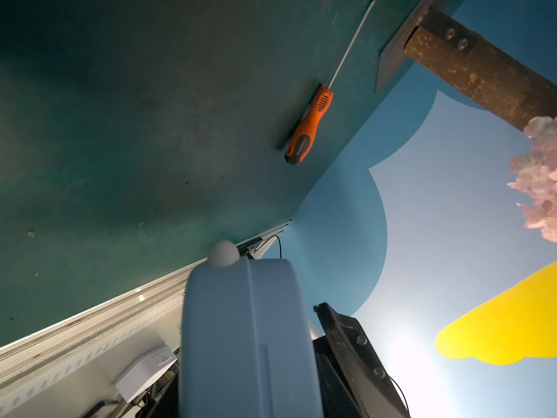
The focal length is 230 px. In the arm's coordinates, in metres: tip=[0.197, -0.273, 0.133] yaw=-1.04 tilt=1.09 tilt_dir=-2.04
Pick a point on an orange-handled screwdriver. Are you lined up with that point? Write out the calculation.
Orange-handled screwdriver: pixel (301, 141)
Where the gripper would land if it went straight down: (90, 162)
Error right in the picture ≈ 0.158 m
Error up in the picture ≈ -0.126 m (measured parallel to the ground, though from here the point appears above the landing spot)
Picture right, in the arm's axes = (cos(yaw), sin(yaw)) = (cos(-1.04), sin(-1.04)) = (0.506, -0.862)
Picture up, in the arm's axes = (-sin(yaw), cos(yaw)) = (0.862, 0.506)
Move = error right × picture right + error up × picture up = 0.158 × (0.506, -0.862) + (-0.126) × (0.862, 0.506) = (-0.029, -0.200) m
Goal = tip + move = (0.197, -0.273) + (-0.029, -0.200) = (0.168, -0.473) m
Distance to move = √((-0.029)² + (-0.200)²) = 0.202 m
Lined up (within 0.02 m)? 0.202 ≥ 0.02, so no
